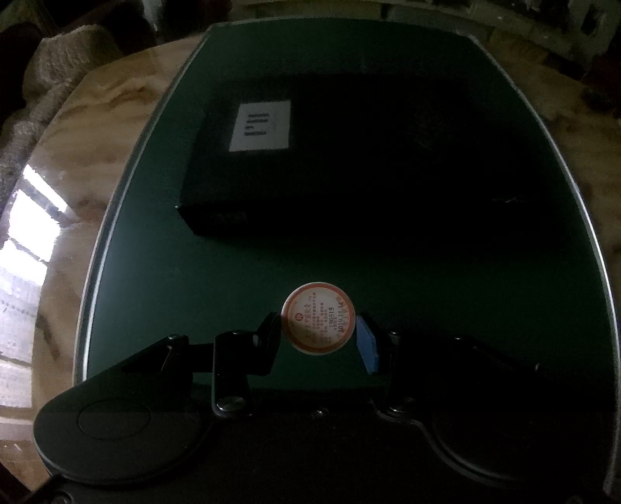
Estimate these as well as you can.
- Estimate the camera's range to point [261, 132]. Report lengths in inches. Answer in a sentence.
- The distance between the lens and point [261, 132] is 8.8 inches.
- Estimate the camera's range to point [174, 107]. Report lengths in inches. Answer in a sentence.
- The distance between the lens and point [174, 107] is 12.5 inches.
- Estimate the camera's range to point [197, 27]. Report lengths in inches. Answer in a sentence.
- The distance between the lens and point [197, 27] is 48.9 inches.
